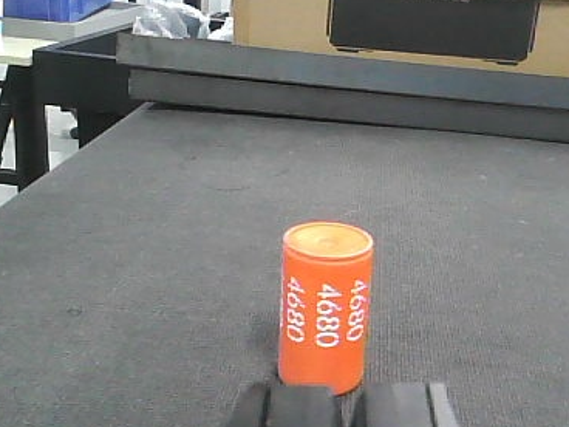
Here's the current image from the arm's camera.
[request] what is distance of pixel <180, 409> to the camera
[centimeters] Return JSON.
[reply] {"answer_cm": 37.9}
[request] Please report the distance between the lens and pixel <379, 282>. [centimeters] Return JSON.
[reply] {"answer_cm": 52.2}
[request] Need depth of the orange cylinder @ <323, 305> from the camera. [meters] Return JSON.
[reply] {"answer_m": 0.371}
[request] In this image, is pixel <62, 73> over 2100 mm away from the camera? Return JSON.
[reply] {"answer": false}
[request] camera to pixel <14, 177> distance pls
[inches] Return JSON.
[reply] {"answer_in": 57.1}
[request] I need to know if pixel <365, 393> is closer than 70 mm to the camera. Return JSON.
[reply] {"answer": false}
